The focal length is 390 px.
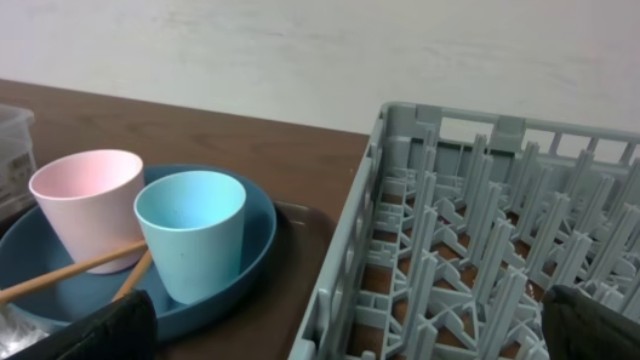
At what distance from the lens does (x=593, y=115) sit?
506mm

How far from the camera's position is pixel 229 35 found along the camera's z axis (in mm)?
599

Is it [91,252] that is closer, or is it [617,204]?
[91,252]

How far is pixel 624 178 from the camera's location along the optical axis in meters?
0.392

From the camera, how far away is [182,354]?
10.88 inches

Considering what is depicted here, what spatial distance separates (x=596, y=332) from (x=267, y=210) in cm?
29.0

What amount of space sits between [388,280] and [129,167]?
23.5 cm

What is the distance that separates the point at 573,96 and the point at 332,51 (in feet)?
1.095

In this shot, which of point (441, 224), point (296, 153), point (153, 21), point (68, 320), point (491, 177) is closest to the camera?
point (68, 320)

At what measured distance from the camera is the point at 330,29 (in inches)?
21.76

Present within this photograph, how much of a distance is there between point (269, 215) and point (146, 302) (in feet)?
0.806

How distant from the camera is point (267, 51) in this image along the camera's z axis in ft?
1.952

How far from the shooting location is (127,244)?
12.59 inches

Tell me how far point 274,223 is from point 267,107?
35.3 cm

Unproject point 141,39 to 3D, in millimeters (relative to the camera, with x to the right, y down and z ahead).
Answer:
(-287, -227, 645)

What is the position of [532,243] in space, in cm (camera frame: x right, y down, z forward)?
(21.1, 6.2, 37.7)

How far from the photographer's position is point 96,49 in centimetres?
67.7

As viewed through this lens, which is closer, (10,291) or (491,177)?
(10,291)

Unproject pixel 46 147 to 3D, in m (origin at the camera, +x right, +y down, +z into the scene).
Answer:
(-0.360, -0.043, 0.534)

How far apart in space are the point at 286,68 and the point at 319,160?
6.41 inches

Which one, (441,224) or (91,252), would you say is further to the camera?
(441,224)

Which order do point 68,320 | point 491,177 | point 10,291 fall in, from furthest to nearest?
1. point 491,177
2. point 68,320
3. point 10,291

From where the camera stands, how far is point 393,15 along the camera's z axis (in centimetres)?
52.1
